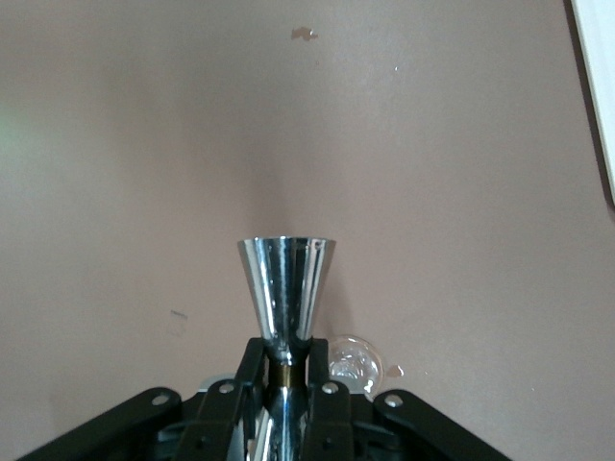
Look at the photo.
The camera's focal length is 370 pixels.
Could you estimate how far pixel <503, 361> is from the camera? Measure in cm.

34.0 cm

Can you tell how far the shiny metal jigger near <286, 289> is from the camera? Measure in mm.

141 mm

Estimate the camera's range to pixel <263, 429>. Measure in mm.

137 mm

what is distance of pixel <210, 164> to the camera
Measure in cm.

38.6 cm

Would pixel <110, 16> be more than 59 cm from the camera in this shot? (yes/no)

no

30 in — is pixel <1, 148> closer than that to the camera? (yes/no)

yes

